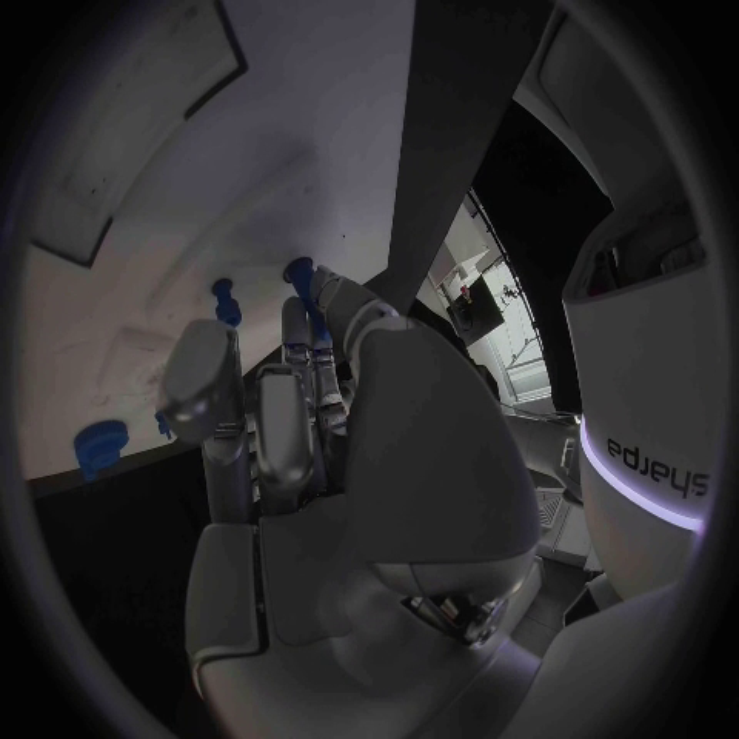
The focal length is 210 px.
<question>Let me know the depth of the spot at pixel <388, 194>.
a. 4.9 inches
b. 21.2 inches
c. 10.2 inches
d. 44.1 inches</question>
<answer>a.</answer>
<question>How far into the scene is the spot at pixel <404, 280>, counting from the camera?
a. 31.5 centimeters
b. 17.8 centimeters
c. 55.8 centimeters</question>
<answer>a.</answer>
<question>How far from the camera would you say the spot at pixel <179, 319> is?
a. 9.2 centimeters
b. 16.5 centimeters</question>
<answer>a.</answer>
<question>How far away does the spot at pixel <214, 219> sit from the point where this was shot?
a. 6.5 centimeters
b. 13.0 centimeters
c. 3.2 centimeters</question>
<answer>a.</answer>
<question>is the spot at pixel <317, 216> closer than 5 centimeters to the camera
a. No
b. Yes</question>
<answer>a.</answer>
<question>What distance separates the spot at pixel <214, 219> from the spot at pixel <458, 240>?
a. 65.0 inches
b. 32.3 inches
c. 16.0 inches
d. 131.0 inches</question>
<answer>a.</answer>
